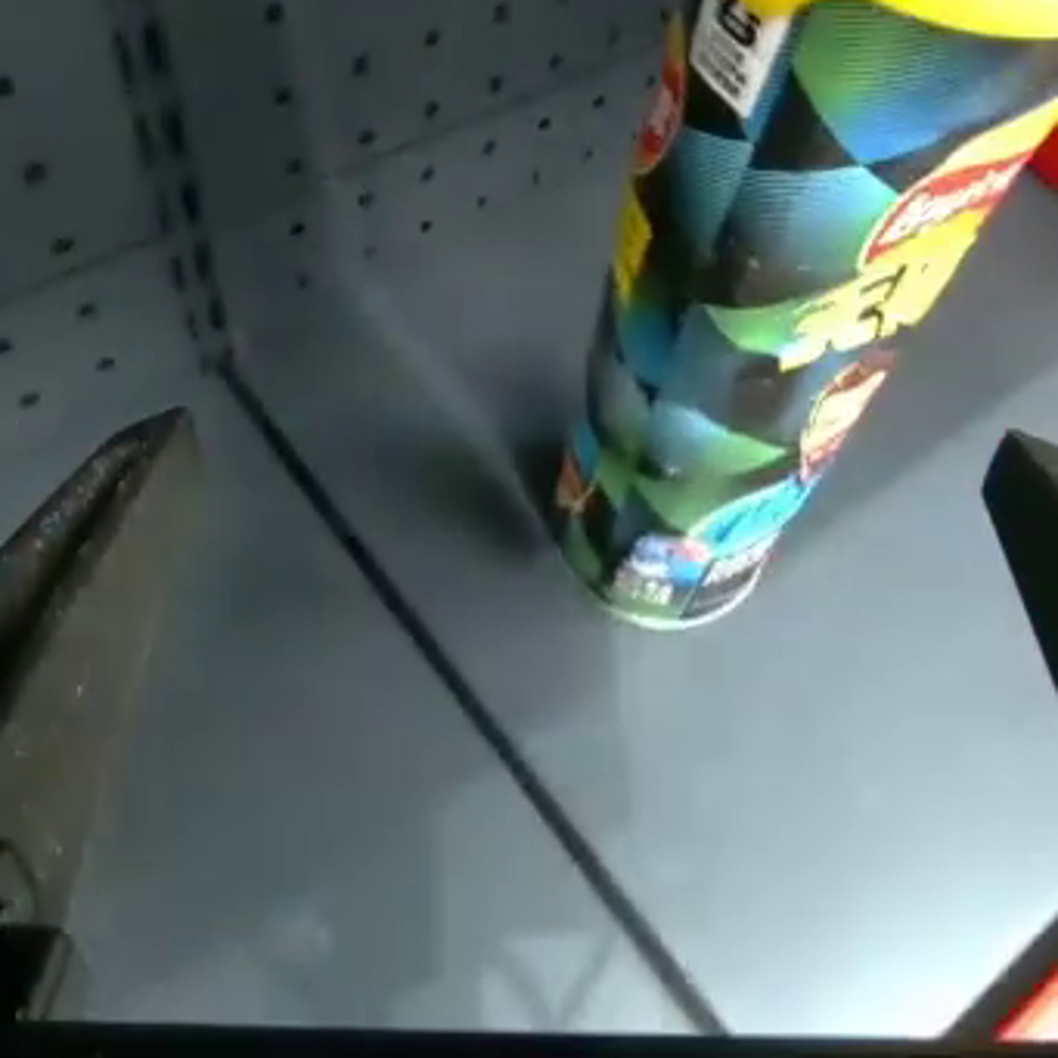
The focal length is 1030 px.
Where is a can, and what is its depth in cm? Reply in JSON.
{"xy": [854, 107], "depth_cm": 13.9}
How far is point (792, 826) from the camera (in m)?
0.26
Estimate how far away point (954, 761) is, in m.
0.28
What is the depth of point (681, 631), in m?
0.28
